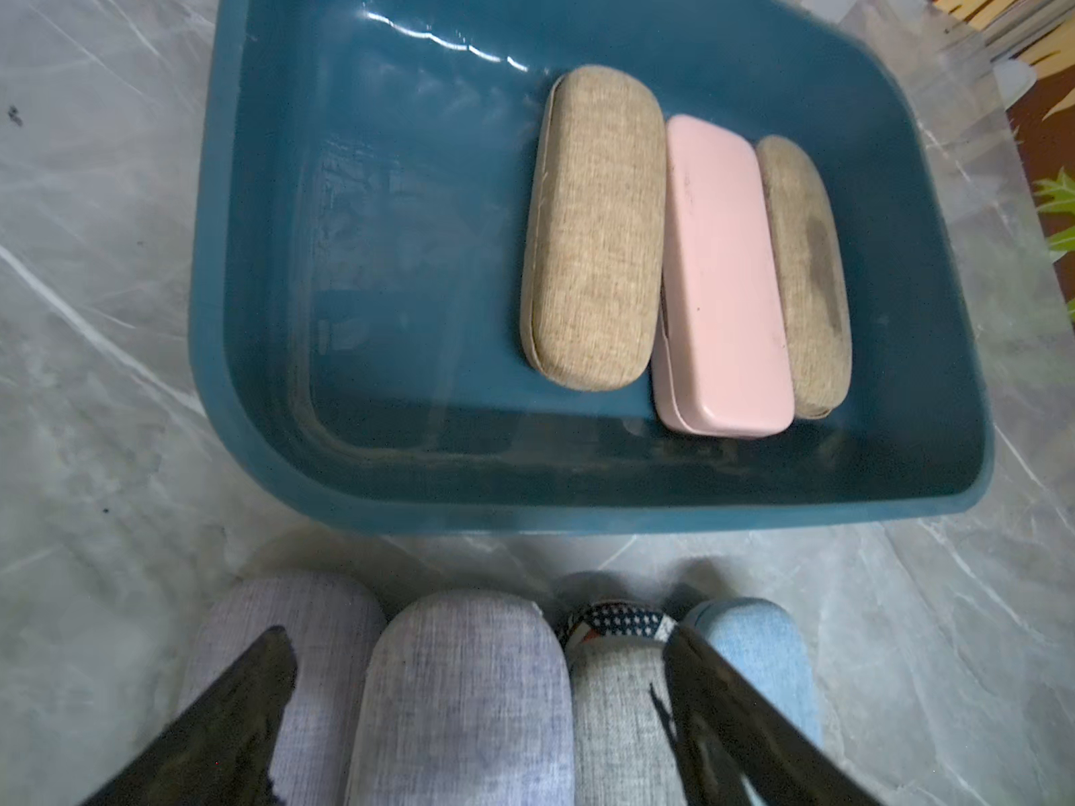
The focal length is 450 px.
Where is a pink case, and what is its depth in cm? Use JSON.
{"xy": [717, 279], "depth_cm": 23.1}
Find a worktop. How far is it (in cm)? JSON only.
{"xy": [11, 350], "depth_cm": 15.5}
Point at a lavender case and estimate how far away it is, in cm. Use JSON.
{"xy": [464, 697], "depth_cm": 11.8}
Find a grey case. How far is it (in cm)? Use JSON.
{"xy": [613, 719], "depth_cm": 13.7}
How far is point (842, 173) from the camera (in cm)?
29.0
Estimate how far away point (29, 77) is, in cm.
17.4
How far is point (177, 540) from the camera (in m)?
0.161
